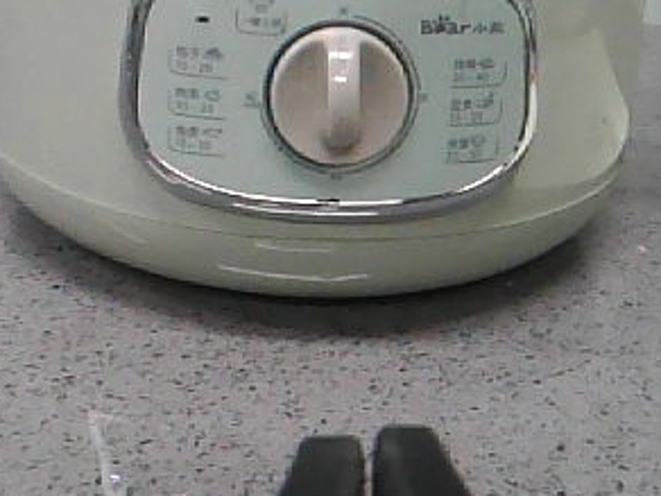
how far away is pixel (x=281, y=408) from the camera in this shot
12.7 in

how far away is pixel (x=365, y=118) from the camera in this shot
12.3 in

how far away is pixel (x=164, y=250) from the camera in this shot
13.7 in

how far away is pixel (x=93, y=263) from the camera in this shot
15.6 in

